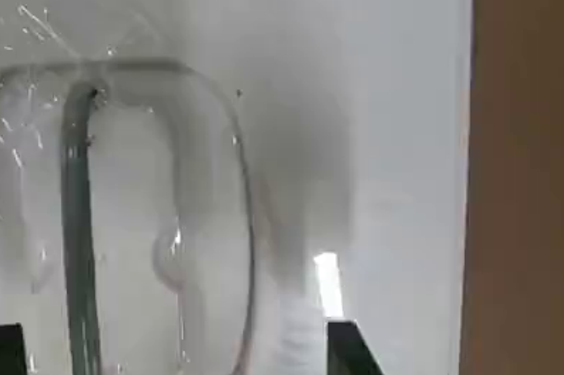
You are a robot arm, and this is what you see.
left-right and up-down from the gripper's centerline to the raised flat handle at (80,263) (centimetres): left 3.2 and up 1.3
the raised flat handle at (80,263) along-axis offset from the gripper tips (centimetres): 1.8
